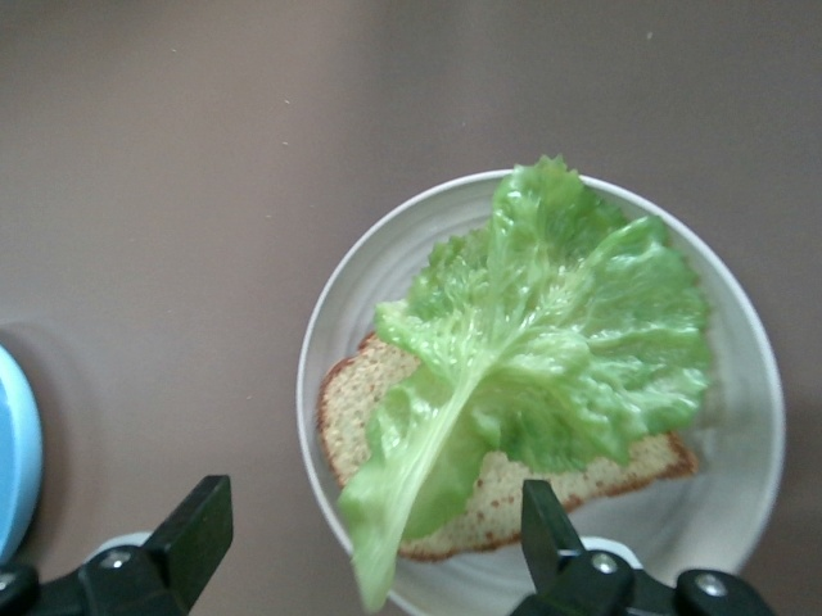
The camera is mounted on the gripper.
Q1. If I add a logo on one half, which half makes it overlap the leaf at (552,347), right or left?
A1. right

Q2. Suppose someone pokes the leaf at (552,347) so it slides left in the picture; does it go toward the centre or away from the centre of the frame?
A2. toward the centre

